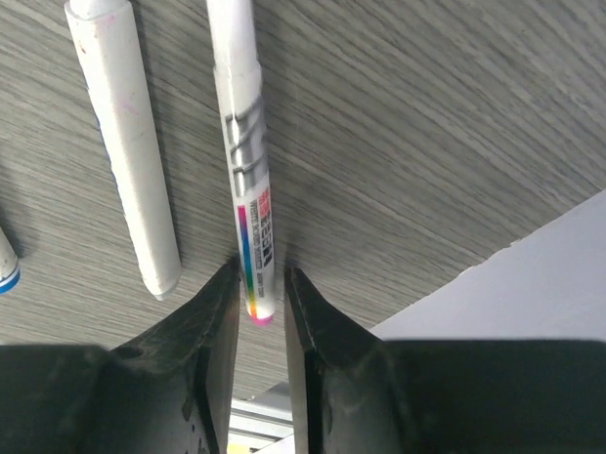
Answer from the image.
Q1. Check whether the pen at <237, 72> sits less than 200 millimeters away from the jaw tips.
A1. yes

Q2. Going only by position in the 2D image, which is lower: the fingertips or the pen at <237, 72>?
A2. the fingertips

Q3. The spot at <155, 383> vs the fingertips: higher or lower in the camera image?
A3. lower

